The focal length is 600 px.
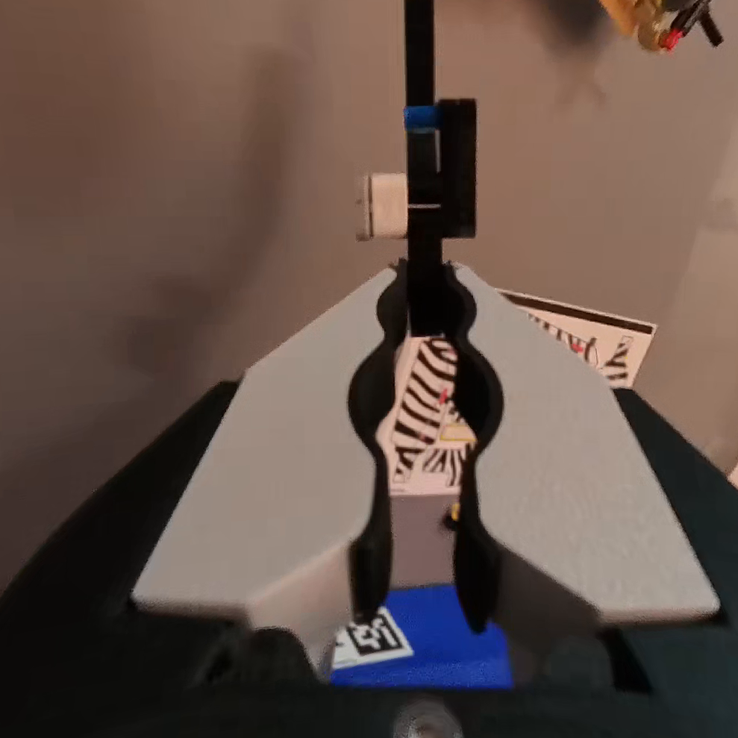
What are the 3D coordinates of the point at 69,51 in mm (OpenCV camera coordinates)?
(-82, -90, 172)

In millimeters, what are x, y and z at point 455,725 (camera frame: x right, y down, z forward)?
(8, 30, 53)

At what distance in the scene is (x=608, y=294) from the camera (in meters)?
0.285

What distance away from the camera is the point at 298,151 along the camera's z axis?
8.07 inches

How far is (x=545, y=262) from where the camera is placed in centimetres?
26.3

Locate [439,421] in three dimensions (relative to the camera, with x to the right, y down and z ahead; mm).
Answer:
(35, 23, 277)

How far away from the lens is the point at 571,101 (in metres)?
0.234

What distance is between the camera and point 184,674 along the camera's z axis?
6.2 cm

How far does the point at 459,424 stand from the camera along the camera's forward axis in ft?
0.925

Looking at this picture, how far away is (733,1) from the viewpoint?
9.50 inches

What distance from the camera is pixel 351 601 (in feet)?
0.246

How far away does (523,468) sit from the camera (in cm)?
7.9
